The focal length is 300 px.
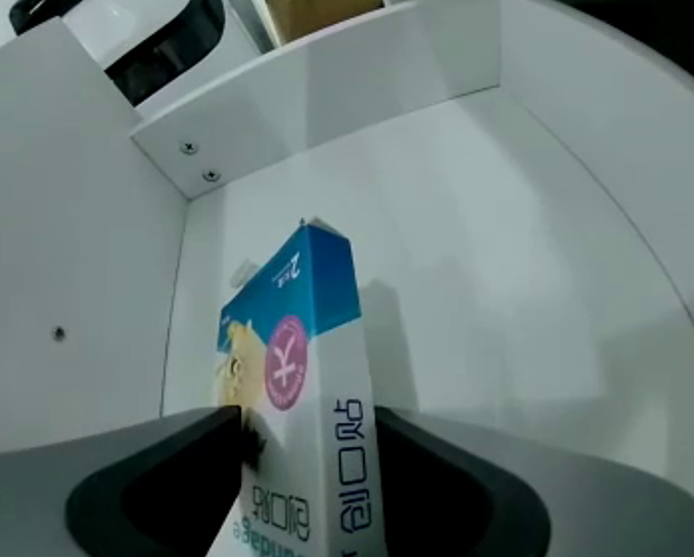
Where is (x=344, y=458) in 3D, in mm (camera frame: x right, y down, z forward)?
(0, 48, 75)

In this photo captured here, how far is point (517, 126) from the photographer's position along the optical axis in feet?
0.602

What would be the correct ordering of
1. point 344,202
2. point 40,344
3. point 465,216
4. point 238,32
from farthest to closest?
point 238,32
point 344,202
point 465,216
point 40,344

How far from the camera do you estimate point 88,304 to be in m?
0.125

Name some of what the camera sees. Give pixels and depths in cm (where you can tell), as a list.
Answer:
- open white drawer (507, 214): 15.9 cm
- blue-and-white bandage box (302, 492)

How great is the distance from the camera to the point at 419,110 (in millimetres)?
213

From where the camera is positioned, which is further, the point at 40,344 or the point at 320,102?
the point at 320,102

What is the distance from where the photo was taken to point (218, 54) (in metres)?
0.476

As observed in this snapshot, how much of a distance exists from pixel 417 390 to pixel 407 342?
0.89 inches

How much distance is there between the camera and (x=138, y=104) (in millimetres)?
447

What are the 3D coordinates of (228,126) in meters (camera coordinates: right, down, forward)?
(-0.086, -0.113, 0.194)

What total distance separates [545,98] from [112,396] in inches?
12.27

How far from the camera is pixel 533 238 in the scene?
149 mm

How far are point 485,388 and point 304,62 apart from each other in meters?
0.215

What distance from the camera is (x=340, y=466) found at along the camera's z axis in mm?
74

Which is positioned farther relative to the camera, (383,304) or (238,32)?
(238,32)

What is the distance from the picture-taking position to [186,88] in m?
0.478

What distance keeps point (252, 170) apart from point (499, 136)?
18.8cm
